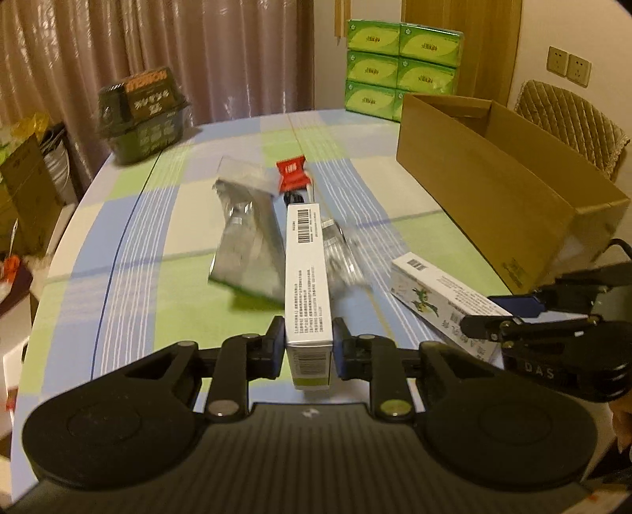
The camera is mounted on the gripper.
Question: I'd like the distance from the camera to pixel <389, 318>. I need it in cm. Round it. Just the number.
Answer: 27

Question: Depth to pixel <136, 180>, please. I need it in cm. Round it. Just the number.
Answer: 46

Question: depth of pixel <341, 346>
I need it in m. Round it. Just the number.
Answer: 0.11

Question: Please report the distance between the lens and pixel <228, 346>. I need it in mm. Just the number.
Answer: 93

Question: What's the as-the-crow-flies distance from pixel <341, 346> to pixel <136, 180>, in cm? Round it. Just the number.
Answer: 51

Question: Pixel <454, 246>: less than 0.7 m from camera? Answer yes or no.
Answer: Yes

